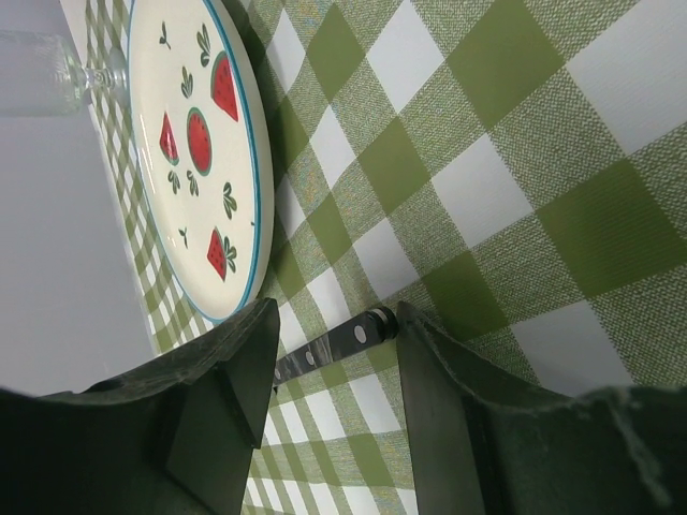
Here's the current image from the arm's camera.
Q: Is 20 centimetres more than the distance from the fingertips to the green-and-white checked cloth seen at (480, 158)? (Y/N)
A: Y.
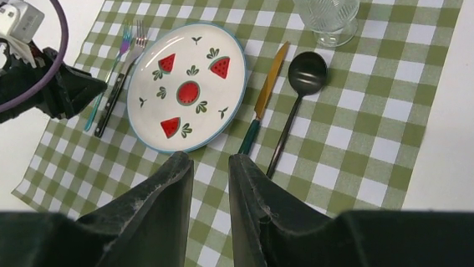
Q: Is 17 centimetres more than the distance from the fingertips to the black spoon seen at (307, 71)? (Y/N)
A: N.
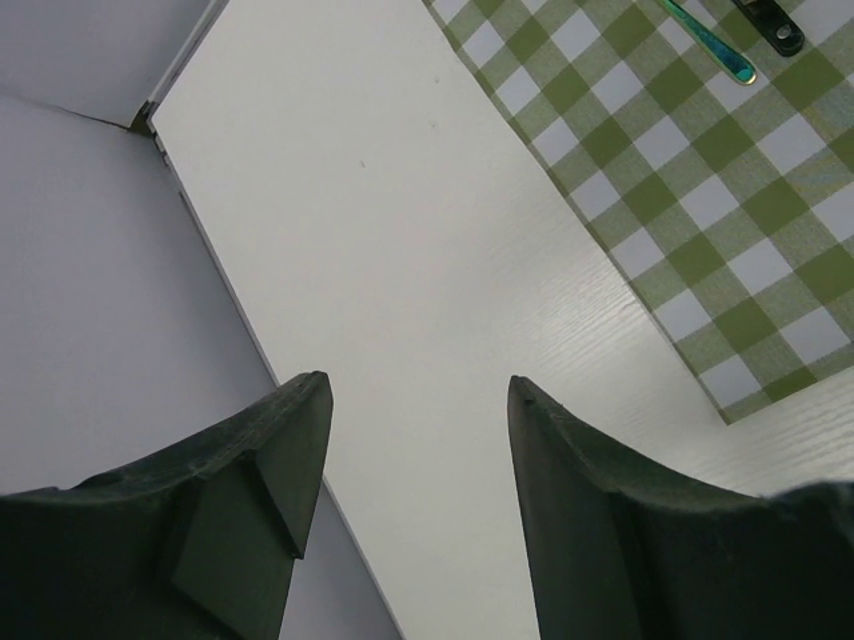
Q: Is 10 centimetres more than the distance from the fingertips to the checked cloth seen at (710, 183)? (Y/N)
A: N.
